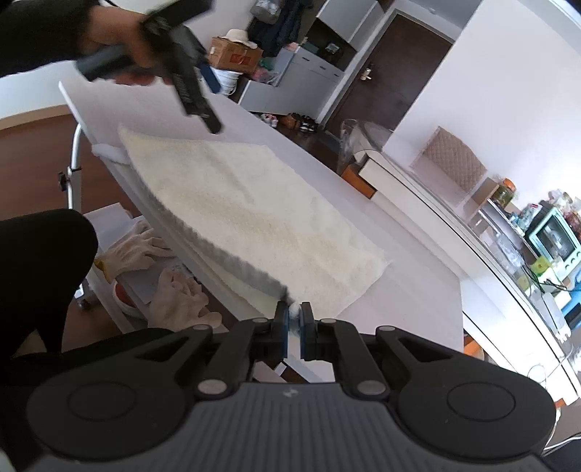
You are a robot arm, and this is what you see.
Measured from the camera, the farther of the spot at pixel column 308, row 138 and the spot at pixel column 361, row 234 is the spot at pixel column 308, row 138.
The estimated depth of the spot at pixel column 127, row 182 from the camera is 23.1 cm.
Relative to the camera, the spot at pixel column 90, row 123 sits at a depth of 26.3 cm.
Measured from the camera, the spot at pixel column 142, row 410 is 4.4 cm away.
